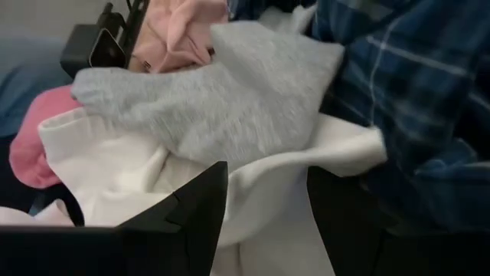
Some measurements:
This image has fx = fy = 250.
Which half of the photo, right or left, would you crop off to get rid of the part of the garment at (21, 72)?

Left.

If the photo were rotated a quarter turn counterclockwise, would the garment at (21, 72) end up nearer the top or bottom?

Bottom.

